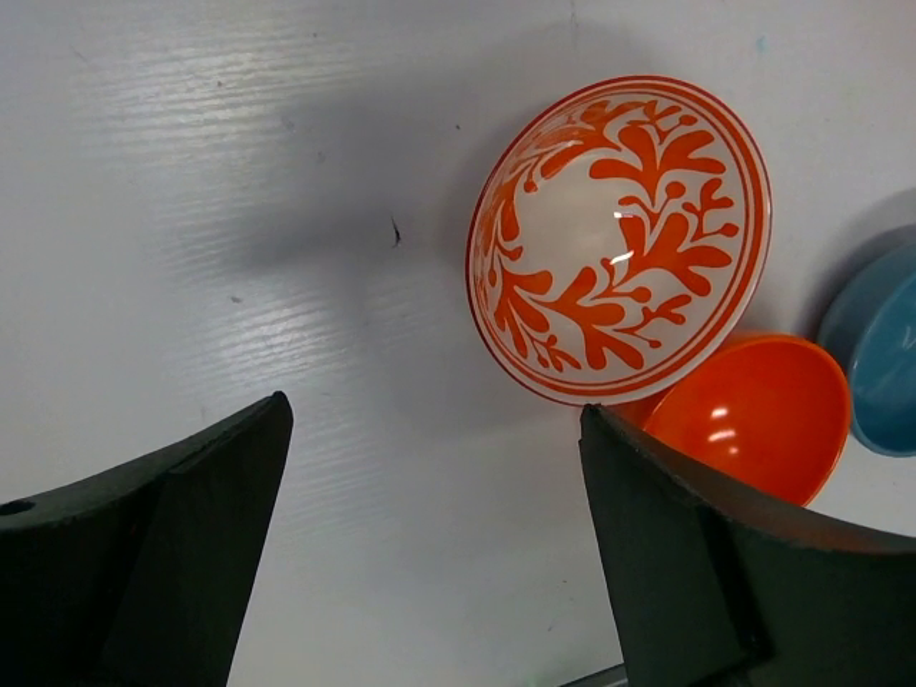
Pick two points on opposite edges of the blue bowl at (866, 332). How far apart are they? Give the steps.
Physical size ~ 8.9 cm
Edge pixels: (866, 268), (866, 445)
Size in the image = 445 - 268 = 177 px
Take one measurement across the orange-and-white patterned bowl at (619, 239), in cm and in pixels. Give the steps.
Physical size ~ 11.3 cm
Edge pixels: (510, 372), (726, 108)
Size in the image = sqrt((726 - 510)**2 + (372 - 108)**2) = 341 px
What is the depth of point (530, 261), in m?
0.232
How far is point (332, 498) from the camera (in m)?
0.269
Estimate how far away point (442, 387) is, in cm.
26.0
